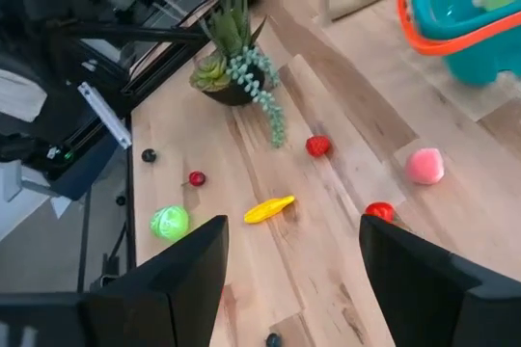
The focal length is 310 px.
If a grasp were aimed at the exact centre of this view, on which side of the gripper would the pink ball be, right or left? -> Right.
As the wrist camera sees it, which direction, right or left, brings the gripper toward contact with the pink ball? -> Right.
